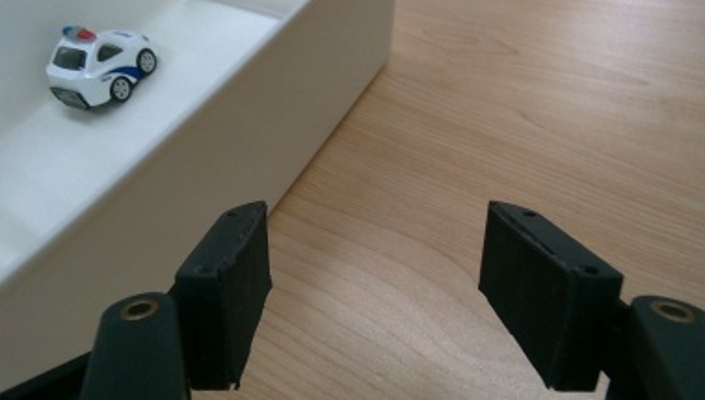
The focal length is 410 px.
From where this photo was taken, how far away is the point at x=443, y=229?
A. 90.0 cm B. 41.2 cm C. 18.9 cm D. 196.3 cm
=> C
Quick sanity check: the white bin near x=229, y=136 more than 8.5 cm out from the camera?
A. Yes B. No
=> A
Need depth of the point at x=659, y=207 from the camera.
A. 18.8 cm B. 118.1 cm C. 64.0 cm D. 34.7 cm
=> A
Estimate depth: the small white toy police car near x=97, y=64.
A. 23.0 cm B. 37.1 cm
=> A
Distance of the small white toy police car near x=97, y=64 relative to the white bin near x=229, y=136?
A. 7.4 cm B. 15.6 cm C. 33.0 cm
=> B
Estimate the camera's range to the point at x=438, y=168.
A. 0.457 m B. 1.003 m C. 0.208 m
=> C
